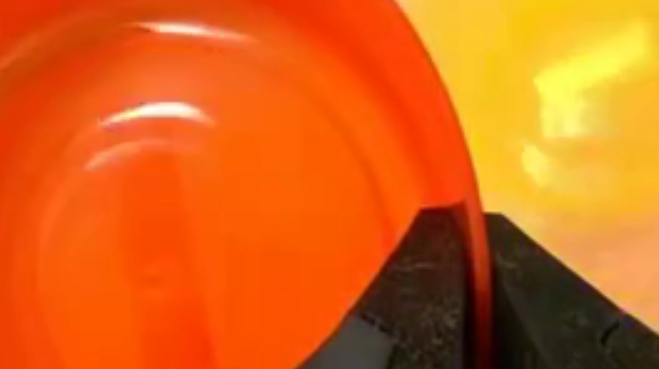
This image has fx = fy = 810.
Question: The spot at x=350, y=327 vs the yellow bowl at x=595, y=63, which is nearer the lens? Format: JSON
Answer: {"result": "spot at x=350, y=327"}

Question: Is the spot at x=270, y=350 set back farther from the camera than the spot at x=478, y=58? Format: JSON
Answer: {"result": false}

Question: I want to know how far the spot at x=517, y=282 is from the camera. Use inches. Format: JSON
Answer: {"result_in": 3.2}

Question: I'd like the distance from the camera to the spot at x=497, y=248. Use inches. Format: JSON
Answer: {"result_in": 3.6}

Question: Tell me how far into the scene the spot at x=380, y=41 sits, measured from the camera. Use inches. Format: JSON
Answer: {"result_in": 4.3}

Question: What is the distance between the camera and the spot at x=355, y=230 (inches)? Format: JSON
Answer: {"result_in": 5.5}

